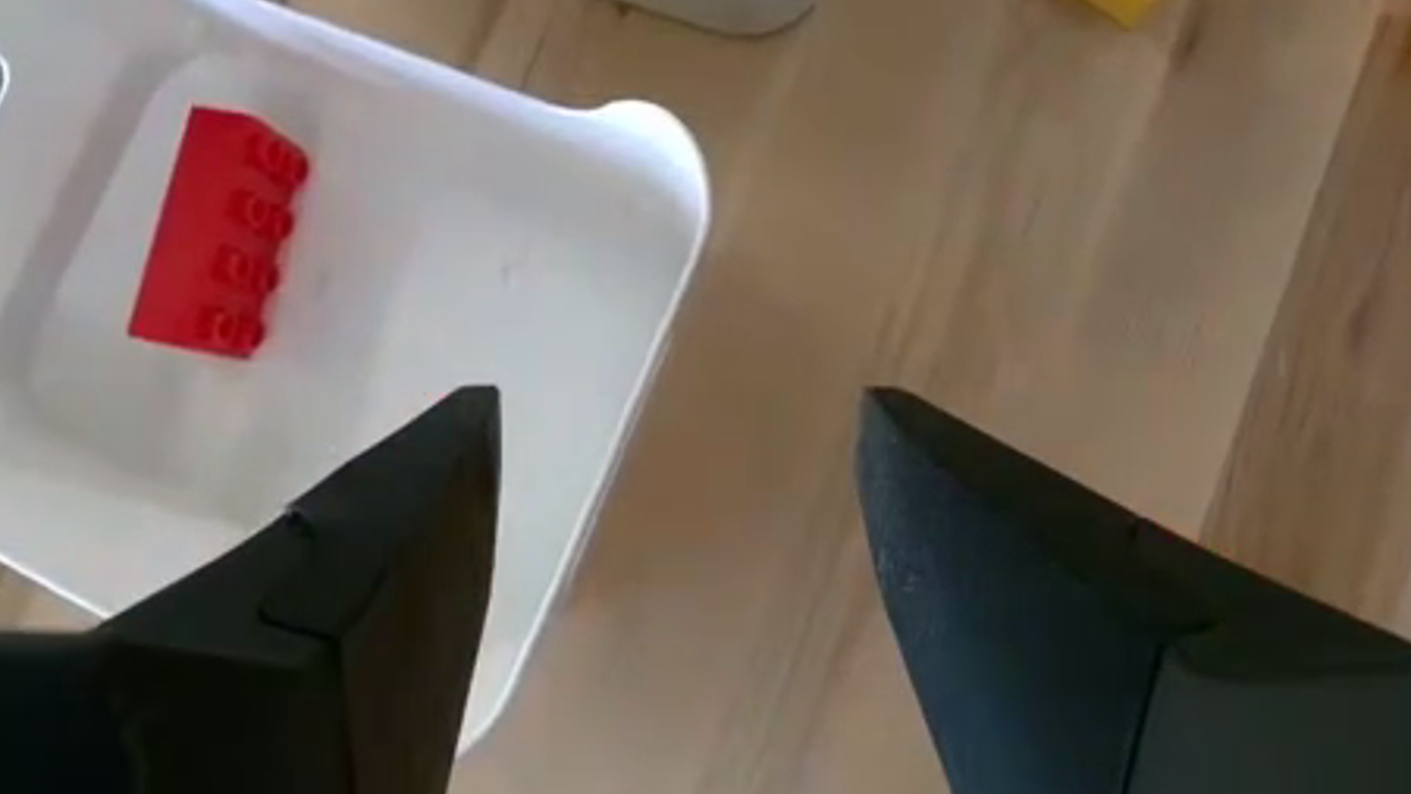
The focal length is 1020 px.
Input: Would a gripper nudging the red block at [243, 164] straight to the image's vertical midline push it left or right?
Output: Right
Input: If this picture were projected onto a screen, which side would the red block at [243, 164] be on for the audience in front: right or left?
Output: Left
